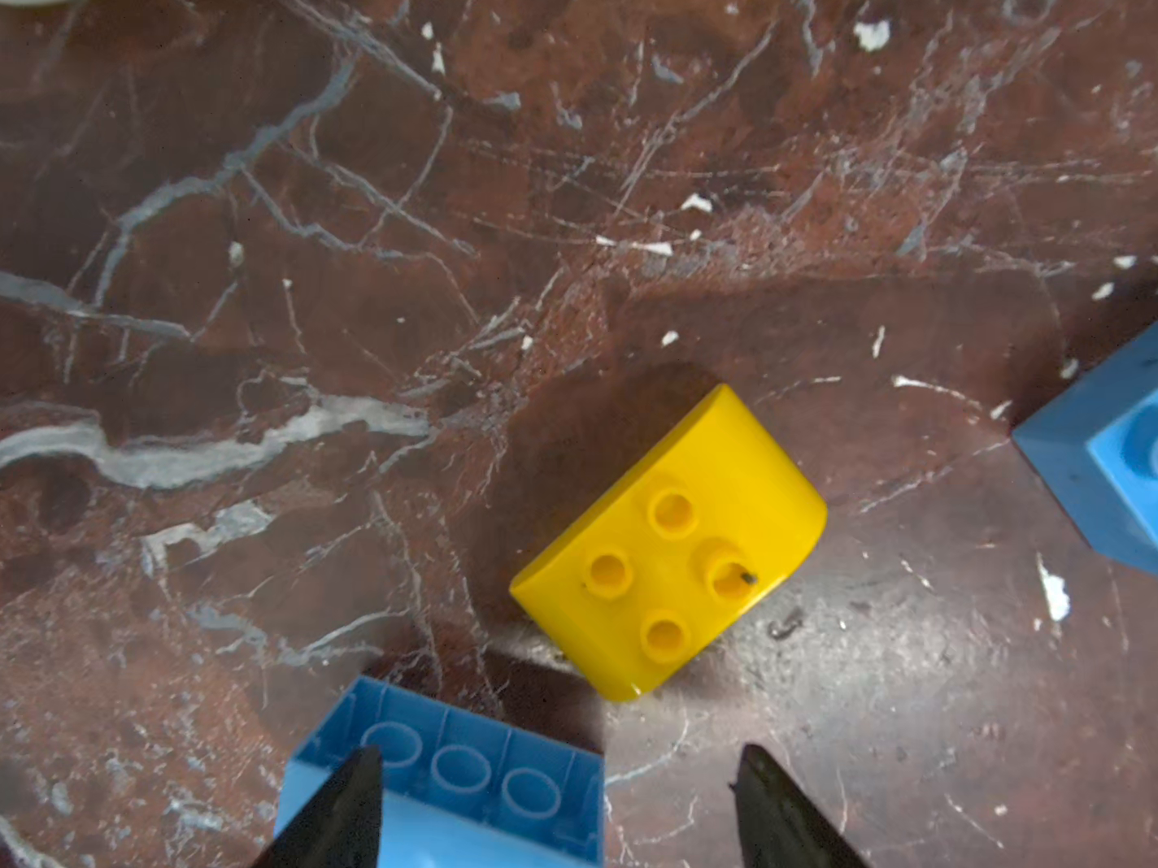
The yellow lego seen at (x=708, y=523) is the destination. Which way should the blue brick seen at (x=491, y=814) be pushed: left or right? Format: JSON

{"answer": "right"}

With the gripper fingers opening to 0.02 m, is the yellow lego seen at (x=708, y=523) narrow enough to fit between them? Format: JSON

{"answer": false}

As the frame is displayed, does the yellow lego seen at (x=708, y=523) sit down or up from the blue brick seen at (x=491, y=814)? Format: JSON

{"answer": "up"}

